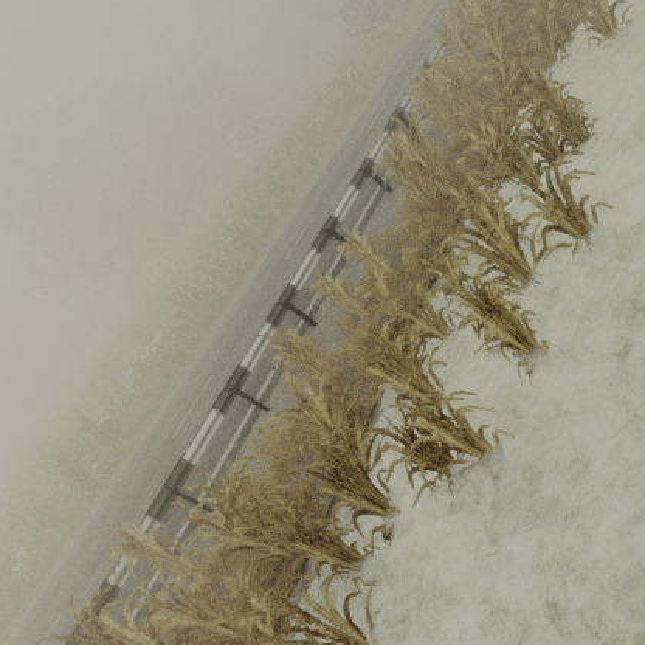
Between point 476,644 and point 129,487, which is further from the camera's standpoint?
point 129,487

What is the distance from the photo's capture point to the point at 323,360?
7.97 metres

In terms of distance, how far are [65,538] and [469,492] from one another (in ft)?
50.4

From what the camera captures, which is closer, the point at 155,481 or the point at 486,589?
the point at 486,589

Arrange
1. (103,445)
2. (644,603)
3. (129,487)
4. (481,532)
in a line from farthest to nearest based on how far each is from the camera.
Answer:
(103,445)
(129,487)
(481,532)
(644,603)

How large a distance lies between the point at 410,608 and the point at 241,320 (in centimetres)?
1038

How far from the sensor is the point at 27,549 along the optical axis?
2049 cm

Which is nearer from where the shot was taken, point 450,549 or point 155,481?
point 450,549

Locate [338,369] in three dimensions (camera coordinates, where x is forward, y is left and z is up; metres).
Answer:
(7.92, -0.27, -0.72)

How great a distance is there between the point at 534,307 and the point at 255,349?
549cm

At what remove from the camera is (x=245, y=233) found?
21895mm

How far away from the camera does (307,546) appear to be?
5705 millimetres

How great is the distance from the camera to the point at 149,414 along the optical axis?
1833 centimetres

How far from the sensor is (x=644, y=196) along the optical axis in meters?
6.23

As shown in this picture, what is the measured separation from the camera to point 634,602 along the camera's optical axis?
3.91 meters

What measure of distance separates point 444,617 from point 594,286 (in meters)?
4.19

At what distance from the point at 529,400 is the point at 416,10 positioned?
92.7 ft

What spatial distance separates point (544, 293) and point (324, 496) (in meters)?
4.04

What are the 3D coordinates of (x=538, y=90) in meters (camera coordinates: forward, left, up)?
(7.44, -3.45, 3.71)

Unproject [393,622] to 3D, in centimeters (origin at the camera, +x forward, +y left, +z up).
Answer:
(572, -80, -330)

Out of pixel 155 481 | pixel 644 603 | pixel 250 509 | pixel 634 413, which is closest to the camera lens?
pixel 644 603
